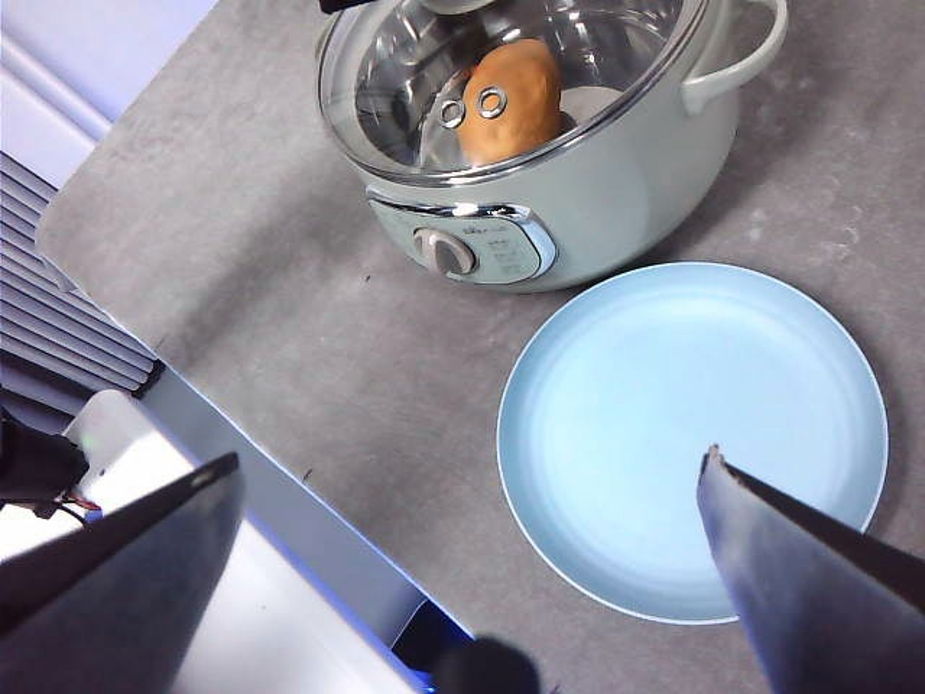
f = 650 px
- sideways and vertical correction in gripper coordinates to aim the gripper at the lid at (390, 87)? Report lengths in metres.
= left by 0.057, then up by 0.075
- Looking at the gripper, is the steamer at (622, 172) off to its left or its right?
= right
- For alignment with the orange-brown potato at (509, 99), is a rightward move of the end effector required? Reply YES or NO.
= YES
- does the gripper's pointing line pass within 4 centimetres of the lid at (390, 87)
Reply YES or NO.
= NO
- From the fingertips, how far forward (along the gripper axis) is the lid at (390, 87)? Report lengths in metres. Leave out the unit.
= 0.373
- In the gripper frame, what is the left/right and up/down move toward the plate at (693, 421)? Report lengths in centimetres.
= right by 12.4, then down by 10.2
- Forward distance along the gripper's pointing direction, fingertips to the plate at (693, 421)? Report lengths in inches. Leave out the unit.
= 8.4
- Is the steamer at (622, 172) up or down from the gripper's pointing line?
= up
